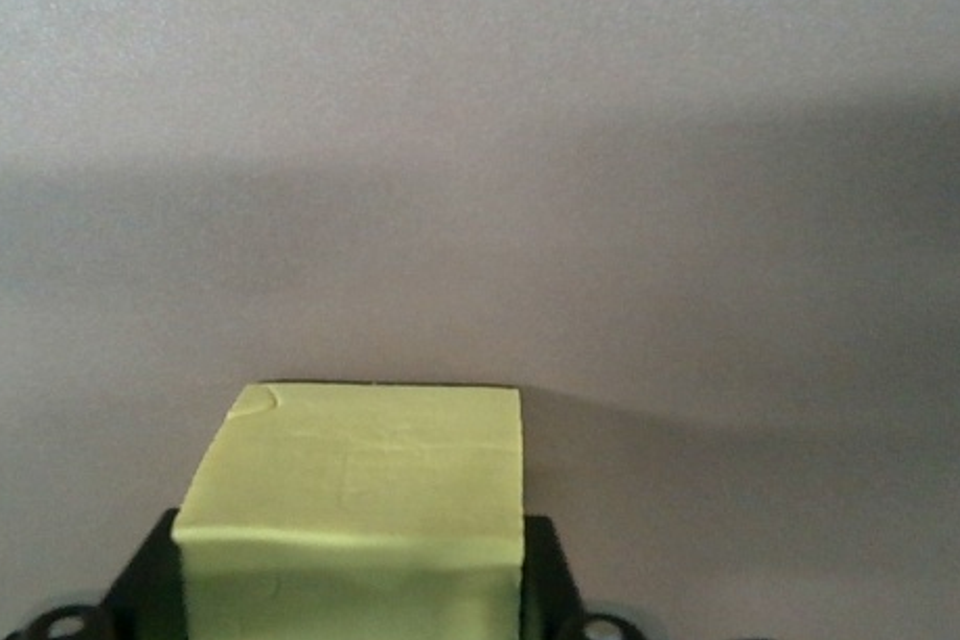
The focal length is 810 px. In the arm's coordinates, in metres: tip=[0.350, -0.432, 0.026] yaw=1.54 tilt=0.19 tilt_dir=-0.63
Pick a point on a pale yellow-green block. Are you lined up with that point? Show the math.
Pale yellow-green block: pixel (348, 528)
Spot straight below the gripper: (357, 576)
Offset right in the image ≈ 0.003 m
Offset up in the image ≈ 0.025 m
Image right, in the arm's axes = (cos(yaw), sin(yaw)) = (cos(1.54), sin(1.54)) = (0.031, 1.000)
Image up, in the arm's axes = (-sin(yaw), cos(yaw)) = (-1.000, 0.031)
Move = offset right * image right + offset up * image up = 0.003 * (0.031, 1.000) + 0.025 * (-1.000, 0.031) = (-0.025, 0.004) m
Target = tip + move = (0.350, -0.432) + (-0.025, 0.004) = (0.325, -0.428) m
Length of the move = sqrt((-0.025)^2 + 0.004^2) = 0.025 m
Lined up (within 0.02 m)? 0.025 >= 0.02, so no
